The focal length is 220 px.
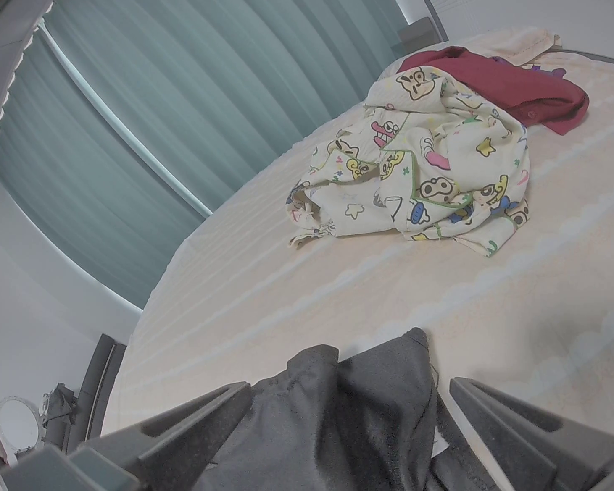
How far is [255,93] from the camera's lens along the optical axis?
118.7 centimetres

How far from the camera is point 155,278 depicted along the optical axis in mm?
1942

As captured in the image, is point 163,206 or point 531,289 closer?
point 531,289

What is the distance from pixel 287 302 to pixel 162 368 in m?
0.39

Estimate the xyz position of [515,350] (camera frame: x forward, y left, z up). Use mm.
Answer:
(83, -123, -60)

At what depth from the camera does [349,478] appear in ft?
0.24

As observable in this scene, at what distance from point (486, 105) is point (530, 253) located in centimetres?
15.9

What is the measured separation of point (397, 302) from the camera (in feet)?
0.53

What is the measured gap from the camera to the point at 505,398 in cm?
4.4

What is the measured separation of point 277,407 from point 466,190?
0.23m

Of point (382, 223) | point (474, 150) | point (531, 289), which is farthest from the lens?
point (382, 223)

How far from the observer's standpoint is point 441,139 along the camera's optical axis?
0.647 feet

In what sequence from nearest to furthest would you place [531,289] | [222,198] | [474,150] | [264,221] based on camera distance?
[531,289] < [474,150] < [264,221] < [222,198]

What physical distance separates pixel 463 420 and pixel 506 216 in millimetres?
156

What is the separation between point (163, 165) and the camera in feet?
4.53

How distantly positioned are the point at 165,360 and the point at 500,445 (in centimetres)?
56.3

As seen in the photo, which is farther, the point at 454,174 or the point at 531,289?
the point at 454,174

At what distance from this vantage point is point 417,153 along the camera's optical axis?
0.18 meters

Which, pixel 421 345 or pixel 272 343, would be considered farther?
pixel 272 343

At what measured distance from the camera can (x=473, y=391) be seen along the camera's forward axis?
57 mm

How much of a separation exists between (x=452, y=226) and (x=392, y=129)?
0.539 ft

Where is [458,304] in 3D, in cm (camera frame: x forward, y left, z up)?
(12.8, -10.7, -4.0)

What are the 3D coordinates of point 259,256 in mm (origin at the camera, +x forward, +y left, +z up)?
(401, 88, -18)
